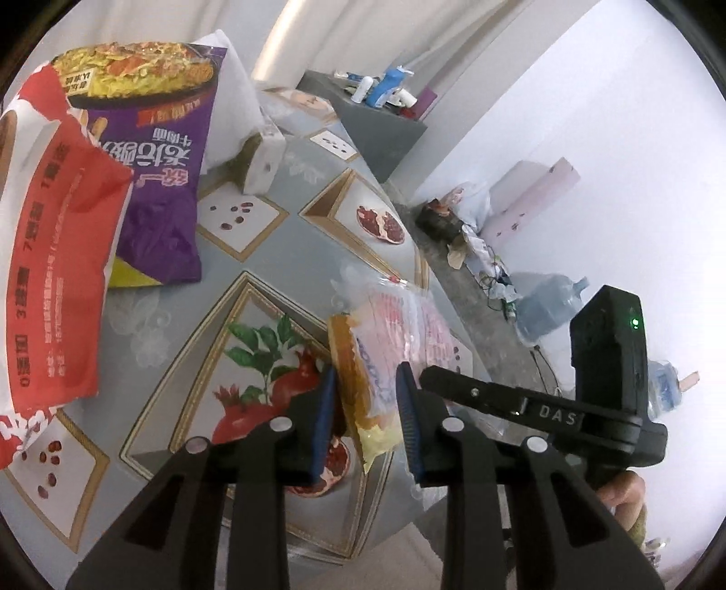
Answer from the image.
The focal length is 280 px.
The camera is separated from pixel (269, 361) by 0.147 meters.
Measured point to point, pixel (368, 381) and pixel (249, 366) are 0.064 meters apart.
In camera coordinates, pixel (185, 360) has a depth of 0.121 meters.
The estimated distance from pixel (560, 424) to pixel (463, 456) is 0.071 meters.
